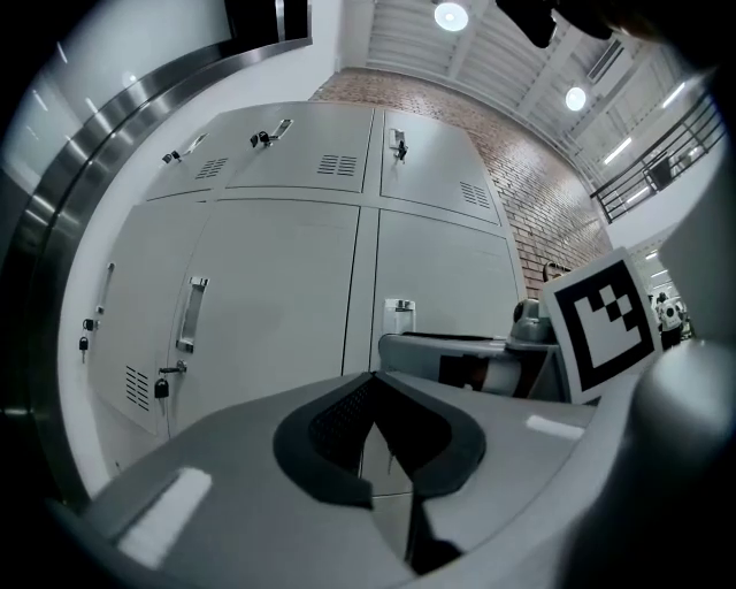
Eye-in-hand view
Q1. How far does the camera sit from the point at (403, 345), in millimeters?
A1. 123

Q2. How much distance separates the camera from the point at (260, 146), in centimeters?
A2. 27.8

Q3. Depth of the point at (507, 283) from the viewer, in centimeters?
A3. 25.8

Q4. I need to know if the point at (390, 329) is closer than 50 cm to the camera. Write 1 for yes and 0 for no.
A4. 1

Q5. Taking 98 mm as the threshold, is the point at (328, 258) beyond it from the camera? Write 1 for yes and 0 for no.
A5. 1

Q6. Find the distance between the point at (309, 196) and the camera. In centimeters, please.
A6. 25.2

